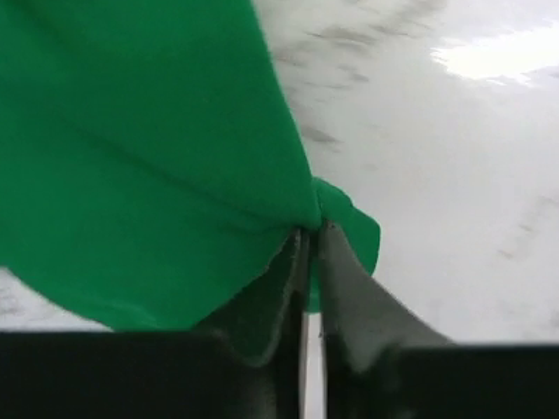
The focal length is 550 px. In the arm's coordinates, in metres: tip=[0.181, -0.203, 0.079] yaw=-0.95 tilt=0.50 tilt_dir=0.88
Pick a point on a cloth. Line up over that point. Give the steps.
Cloth: at (80, 128)
Going straight down, the gripper lands at: (342, 143)
Offset right in the image ~ -0.089 m
Offset up in the image ~ 0.013 m
Image right, in the arm's axes = (cos(yaw), sin(yaw)) = (cos(-0.95), sin(-0.95)) = (0.582, -0.813)
Image up, in the arm's axes = (-sin(yaw), cos(yaw)) = (0.813, 0.582)
Move = offset right * image right + offset up * image up = -0.089 * (0.582, -0.813) + 0.013 * (0.813, 0.582) = (-0.041, 0.080) m
Goal = tip + move = (0.181, -0.203) + (-0.041, 0.080) = (0.140, -0.123) m
Length of the move = sqrt((-0.041)**2 + 0.080**2) = 0.090 m
Lined up before the move (within 0.02 m)? 0.090 >= 0.02, so no
